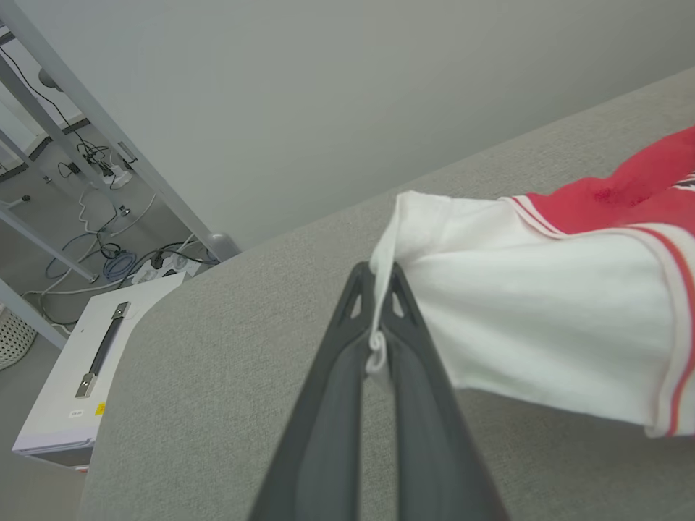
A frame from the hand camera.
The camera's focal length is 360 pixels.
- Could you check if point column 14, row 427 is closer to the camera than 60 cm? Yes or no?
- No
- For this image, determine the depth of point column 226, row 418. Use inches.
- ~11.3 in
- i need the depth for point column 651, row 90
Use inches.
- ~14.8 in
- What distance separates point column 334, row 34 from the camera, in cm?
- ~47.2 cm
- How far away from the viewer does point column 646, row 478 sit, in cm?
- ~17.6 cm
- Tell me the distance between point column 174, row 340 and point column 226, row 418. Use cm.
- ~12.8 cm
